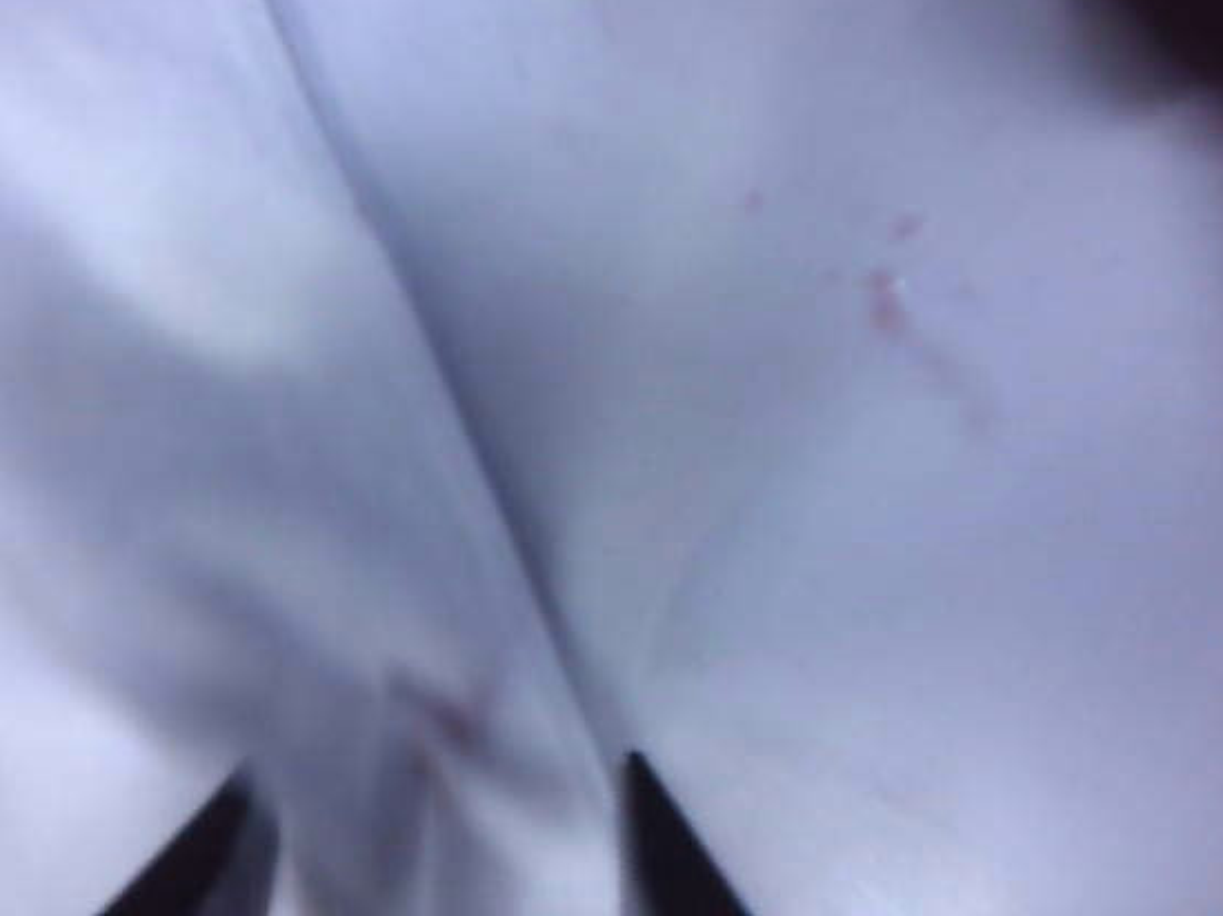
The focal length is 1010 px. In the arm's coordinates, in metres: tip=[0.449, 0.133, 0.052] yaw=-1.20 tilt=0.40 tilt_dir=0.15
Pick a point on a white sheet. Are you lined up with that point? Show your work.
White sheet: at (490, 359)
Going straight down, the gripper lands at: (451, 693)
Error right in the image ≈ 0.004 m
Error up in the image ≈ 0.037 m
Image right, in the arm's axes = (cos(yaw), sin(yaw)) = (cos(-1.20), sin(-1.20)) = (0.362, -0.932)
Image up, in the arm's axes = (-sin(yaw), cos(yaw)) = (0.932, 0.362)
Move = error right × image right + error up × image up = 0.004 × (0.362, -0.932) + 0.037 × (0.932, 0.362) = (0.036, 0.010) m
New position = tip + move = (0.449, 0.133) + (0.036, 0.010) = (0.485, 0.143) m
Distance to move = √(0.036² + 0.010²) = 0.037 m
Lined up (within 0.02 m)? 0.037 ≥ 0.02, so no
